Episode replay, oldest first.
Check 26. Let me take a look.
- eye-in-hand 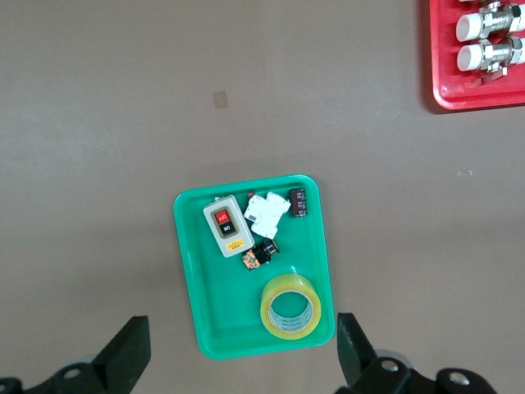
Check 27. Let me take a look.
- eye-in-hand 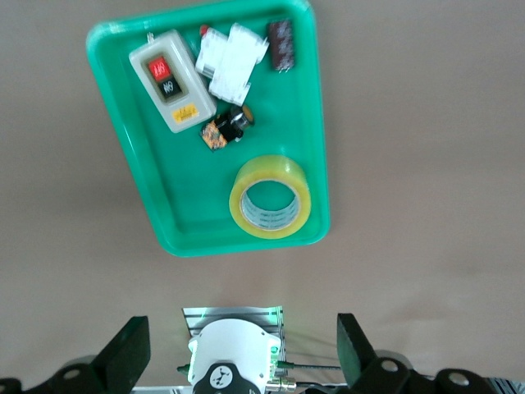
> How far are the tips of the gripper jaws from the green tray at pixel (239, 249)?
Close to 328 mm.
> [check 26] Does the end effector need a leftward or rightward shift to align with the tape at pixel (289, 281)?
My answer: right.
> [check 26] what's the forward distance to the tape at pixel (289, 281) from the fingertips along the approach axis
396 mm forward.
